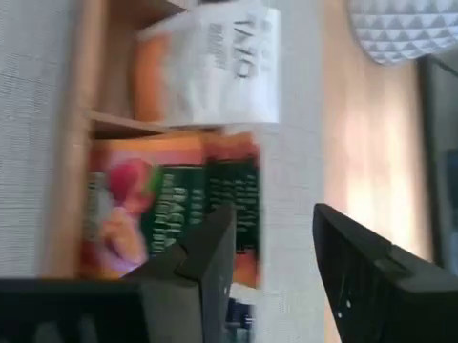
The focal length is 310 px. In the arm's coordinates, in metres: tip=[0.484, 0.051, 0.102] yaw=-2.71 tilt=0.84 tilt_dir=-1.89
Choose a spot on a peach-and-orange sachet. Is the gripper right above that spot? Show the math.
Peach-and-orange sachet: pixel (172, 209)
Going straight down, the gripper lands at: (158, 230)
Error right in the image ≈ -0.017 m, ignoring height (the point only appears right of the landing spot because of the viewpoint)
Error up in the image ≈ 0.008 m
Image right, in the arm's axes = (cos(yaw), sin(yaw)) = (cos(-2.71), sin(-2.71)) = (-0.908, -0.418)
Image up, in the arm's axes = (-sin(yaw), cos(yaw)) = (0.418, -0.908)
Move = error right * image right + error up * image up = -0.017 * (-0.908, -0.418) + 0.008 * (0.418, -0.908) = (0.019, 0.000) m
Goal = tip + move = (0.484, 0.051) + (0.019, 0.000) = (0.503, 0.051) m
Distance to move = sqrt(0.019^2 + 0.000^2) = 0.019 m
Lined up (within 0.02 m)? 0.019 < 0.02, so yes
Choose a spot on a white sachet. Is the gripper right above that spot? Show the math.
White sachet: pixel (228, 69)
Going straight down, the gripper lands at: (158, 230)
Error right in the image ≈ 0.011 m
Error up in the image ≈ 0.086 m
Image right, in the arm's axes = (cos(yaw), sin(yaw)) = (cos(-2.71), sin(-2.71)) = (-0.908, -0.418)
Image up, in the arm's axes = (-sin(yaw), cos(yaw)) = (0.418, -0.908)
Move = error right * image right + error up * image up = 0.011 * (-0.908, -0.418) + 0.086 * (0.418, -0.908) = (0.026, -0.083) m
Goal = tip + move = (0.484, 0.051) + (0.026, -0.083) = (0.510, -0.032) m
Distance to move = sqrt(0.026^2 + (-0.083)^2) = 0.087 m
Lined up (within 0.02 m)? 0.087 >= 0.02, so no
